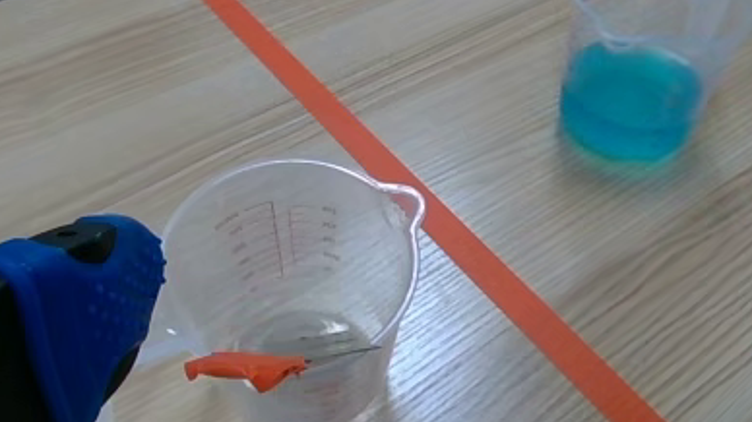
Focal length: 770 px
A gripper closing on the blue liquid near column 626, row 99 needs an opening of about 3 in.
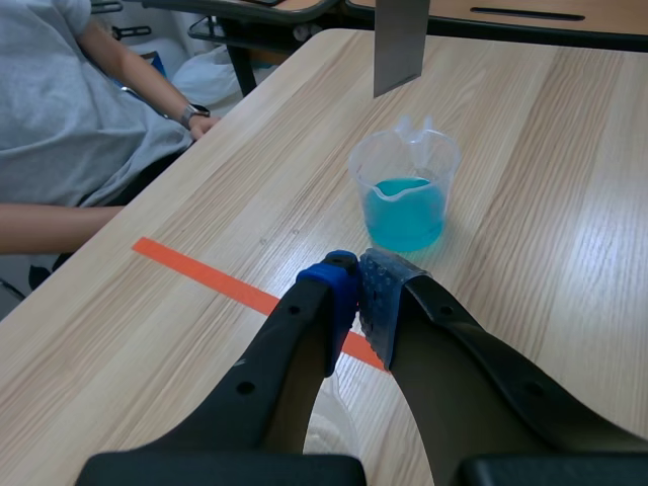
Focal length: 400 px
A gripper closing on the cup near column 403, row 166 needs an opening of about 3 in.
